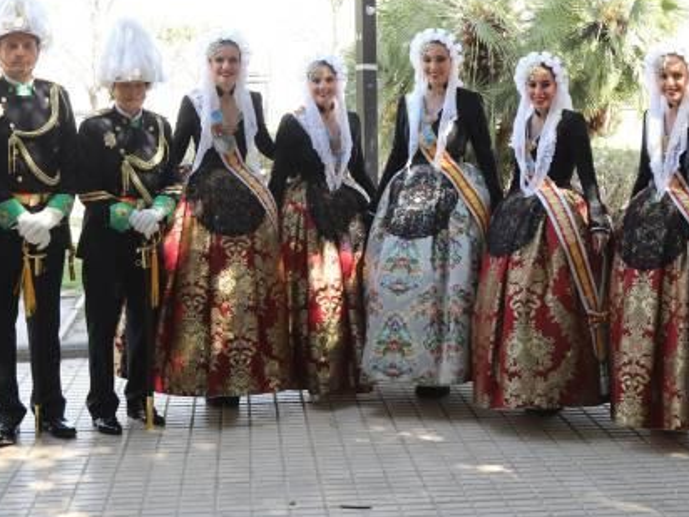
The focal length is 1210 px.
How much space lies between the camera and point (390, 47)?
31.9 feet

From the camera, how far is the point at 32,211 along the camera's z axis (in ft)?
17.5

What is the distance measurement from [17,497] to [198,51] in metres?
2.31

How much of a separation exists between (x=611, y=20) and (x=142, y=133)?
556cm

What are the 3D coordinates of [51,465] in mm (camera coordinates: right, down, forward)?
(-1214, 856, 5146)

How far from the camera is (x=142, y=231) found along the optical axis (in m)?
5.45

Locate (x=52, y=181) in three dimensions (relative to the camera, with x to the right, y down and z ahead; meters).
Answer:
(-1.28, -0.34, 5.39)

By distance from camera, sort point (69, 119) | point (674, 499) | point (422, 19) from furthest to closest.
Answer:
point (422, 19) → point (69, 119) → point (674, 499)

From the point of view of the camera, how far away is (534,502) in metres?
4.50

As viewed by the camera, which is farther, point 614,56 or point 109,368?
point 614,56

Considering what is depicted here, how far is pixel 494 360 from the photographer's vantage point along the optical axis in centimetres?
551

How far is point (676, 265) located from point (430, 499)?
1.49 metres

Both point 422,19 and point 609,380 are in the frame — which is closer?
point 609,380

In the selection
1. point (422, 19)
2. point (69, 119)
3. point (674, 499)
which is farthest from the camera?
point (422, 19)

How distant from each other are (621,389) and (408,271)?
1.12m

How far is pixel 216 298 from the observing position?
18.8 ft

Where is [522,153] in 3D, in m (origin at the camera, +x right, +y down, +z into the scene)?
(0.83, -0.49, 5.58)

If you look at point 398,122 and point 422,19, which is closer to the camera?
point 398,122

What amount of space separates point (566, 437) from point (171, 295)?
1.94 meters

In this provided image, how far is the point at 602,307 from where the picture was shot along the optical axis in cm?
545

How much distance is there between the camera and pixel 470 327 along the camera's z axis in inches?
224

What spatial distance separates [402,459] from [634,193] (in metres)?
1.58

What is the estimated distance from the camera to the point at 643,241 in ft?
17.0
